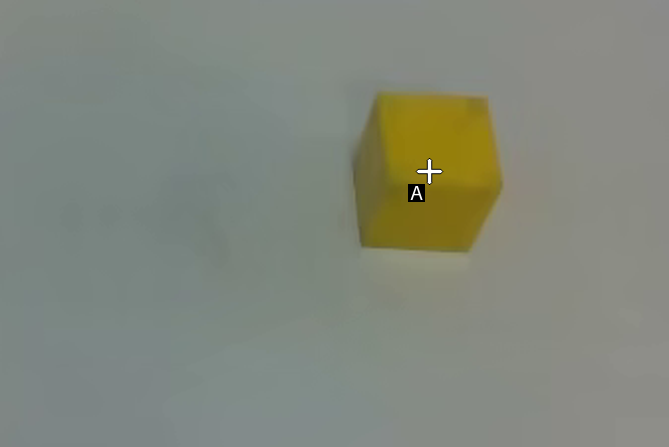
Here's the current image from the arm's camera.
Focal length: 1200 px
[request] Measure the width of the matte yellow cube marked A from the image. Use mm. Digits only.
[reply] 53
